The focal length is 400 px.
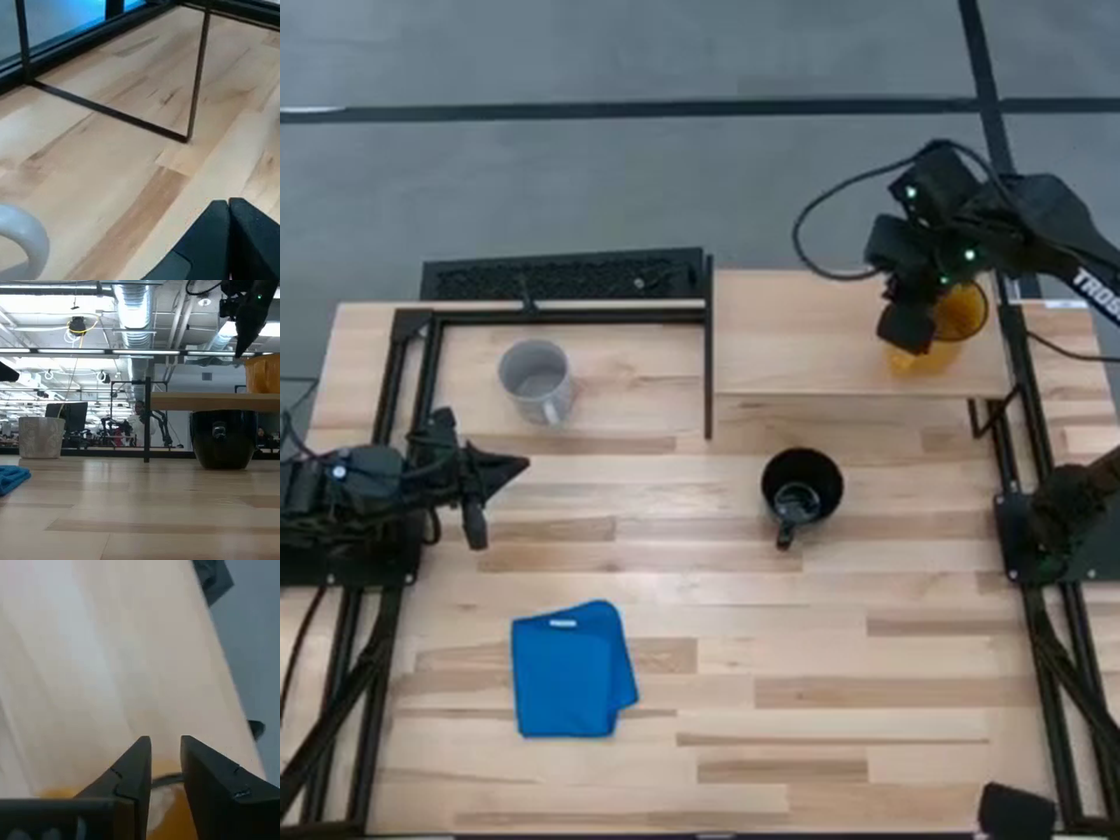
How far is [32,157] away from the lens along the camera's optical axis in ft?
1.189

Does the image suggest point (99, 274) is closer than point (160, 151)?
Yes

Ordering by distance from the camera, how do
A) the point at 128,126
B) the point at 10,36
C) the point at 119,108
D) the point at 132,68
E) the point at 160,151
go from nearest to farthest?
the point at 160,151, the point at 128,126, the point at 119,108, the point at 132,68, the point at 10,36

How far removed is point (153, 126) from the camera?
0.409 metres

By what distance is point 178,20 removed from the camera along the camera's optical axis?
0.687m

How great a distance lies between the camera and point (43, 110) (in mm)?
425

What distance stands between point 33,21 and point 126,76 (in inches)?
104.97

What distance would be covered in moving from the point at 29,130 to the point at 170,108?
15.0 centimetres

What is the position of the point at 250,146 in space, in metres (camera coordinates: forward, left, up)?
(0.393, -0.112, -0.006)

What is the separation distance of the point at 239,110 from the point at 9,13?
9.999 ft

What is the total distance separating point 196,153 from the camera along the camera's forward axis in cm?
37.9

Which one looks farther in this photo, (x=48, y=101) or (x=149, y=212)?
(x=48, y=101)

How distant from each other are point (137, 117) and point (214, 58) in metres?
0.200

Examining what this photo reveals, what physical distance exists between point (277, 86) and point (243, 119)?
0.353ft

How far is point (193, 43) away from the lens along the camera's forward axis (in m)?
0.607

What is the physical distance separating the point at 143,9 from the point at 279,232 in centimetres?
65.1

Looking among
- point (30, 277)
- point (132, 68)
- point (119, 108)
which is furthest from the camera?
point (132, 68)

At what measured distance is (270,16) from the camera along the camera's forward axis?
28.13 inches

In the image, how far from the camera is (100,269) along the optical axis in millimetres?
268

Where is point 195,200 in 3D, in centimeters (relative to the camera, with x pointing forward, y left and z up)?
(32.7, -4.6, -5.0)

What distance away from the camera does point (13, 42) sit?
2705mm

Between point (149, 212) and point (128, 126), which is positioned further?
point (128, 126)

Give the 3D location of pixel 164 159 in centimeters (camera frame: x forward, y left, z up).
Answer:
(36.9, -2.4, -1.8)
